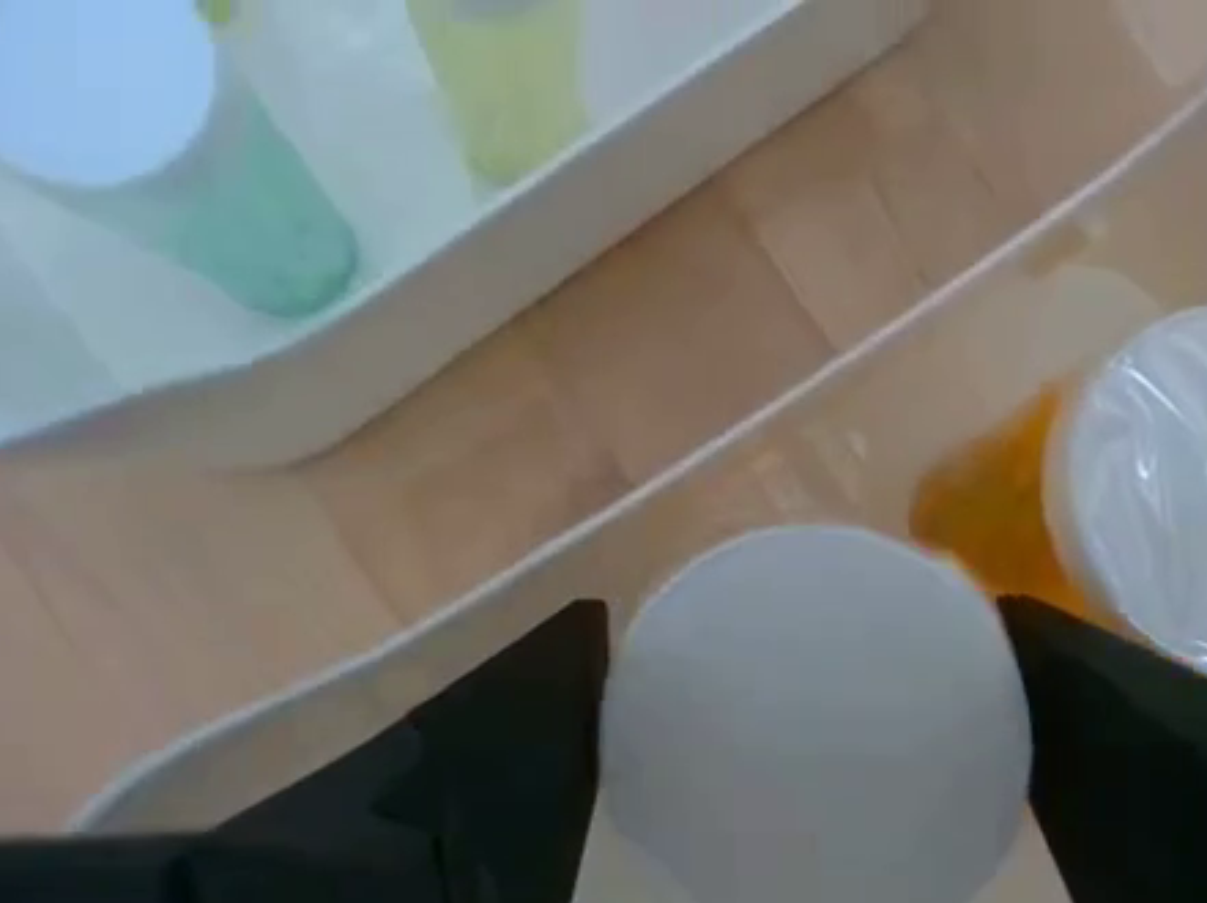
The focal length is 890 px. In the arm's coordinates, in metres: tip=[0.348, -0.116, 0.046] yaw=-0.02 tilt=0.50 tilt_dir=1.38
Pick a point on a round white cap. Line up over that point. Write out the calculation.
Round white cap: pixel (816, 748)
Where the gripper would land: (814, 637)
Error right in the image ≈ -0.004 m
Error up in the image ≈ -0.010 m
Image right, in the arm's axes = (cos(yaw), sin(yaw)) = (cos(-0.02), sin(-0.02)) = (1.000, -0.020)
Image up, in the arm's axes = (-sin(yaw), cos(yaw)) = (0.020, 1.000)
Move = error right · image right + error up · image up = -0.004 · (1.000, -0.020) + (-0.010) · (0.020, 1.000) = (-0.004, -0.010) m
Goal = tip + move = (0.348, -0.116) + (-0.004, -0.010) = (0.344, -0.126) m
Length of the move = √((-0.004)² + (-0.010)²) = 0.011 m
Lined up before the move (within 0.02 m)? 0.011 < 0.02, so yes
